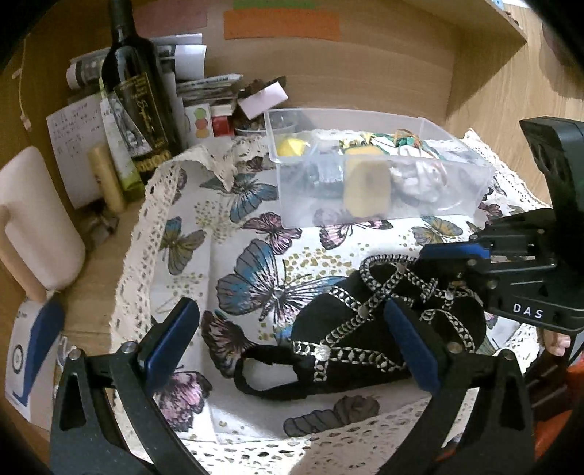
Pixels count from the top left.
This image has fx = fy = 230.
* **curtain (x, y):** no curtain visible
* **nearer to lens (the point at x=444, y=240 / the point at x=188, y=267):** the point at x=188, y=267
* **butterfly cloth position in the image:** x=233, y=234
